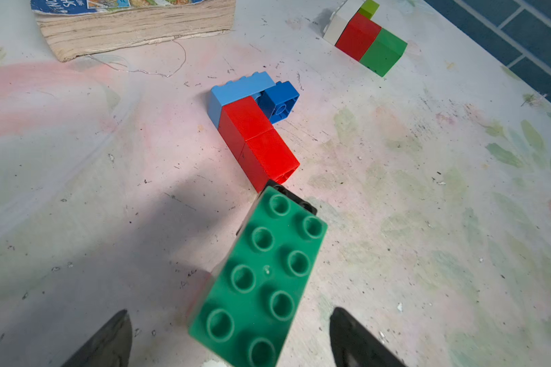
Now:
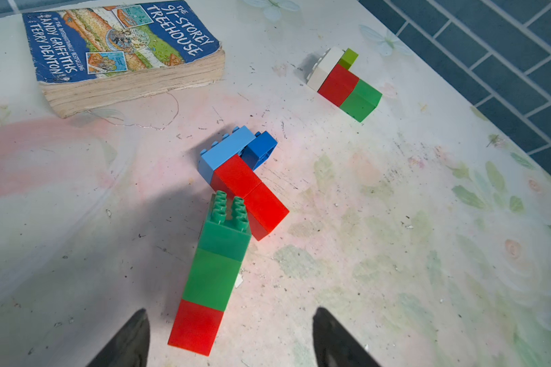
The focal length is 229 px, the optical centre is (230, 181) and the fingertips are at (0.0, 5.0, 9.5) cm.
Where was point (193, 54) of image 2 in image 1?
out of view
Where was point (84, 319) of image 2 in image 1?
[85, 265]
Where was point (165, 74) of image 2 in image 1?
[172, 15]
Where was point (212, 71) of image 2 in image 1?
[221, 17]
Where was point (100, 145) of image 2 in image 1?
[102, 90]
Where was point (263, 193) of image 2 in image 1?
[273, 137]
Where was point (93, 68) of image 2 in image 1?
[93, 4]
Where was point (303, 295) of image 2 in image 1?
[327, 249]
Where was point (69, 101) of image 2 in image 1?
[68, 40]
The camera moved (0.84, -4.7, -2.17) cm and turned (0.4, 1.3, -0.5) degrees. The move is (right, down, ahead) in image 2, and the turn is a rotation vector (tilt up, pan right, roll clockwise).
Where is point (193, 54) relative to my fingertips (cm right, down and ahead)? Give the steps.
In image 1: out of view, so can't triangulate
Estimated depth ≈ 27.1 cm
Right of the camera ≈ -4.4 cm
Down from the camera ≈ -14.1 cm
From the fingertips = (right, down, depth) − fingertips = (-4.4, -14.1, 27.1) − (0.0, 5.0, 9.5) = (-4.4, -19.1, 17.6) cm
Between the fingers? no
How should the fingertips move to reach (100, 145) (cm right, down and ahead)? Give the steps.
In image 1: (102, 90)
Lens distortion: small
Corrected for the turn = (102, 90) rotated by (-0.4, -1.3, 0.5) degrees = (96, 90)
Disparity in y = 90 − 145 = -55 px
Pixels from centre = 90 − 181 = -91 px
Depth = (focal length × move down − pixels from centre × move ahead) / disparity = (229 × (-4.7) − (-91) × (-2.17)) / (-55) = (-1076.3 − 197.47) / (-55) = -1273.77 / (-55) = 23.2 cm
Right of the camera ≈ -13.2 cm
Down from the camera ≈ -3.5 cm
From the fingertips = (right, down, depth) − fingertips = (-13.2, -3.5, 23.2) − (0.0, 5.0, 9.5) = (-13.2, -8.5, 13.7) cm
Between the fingers? no
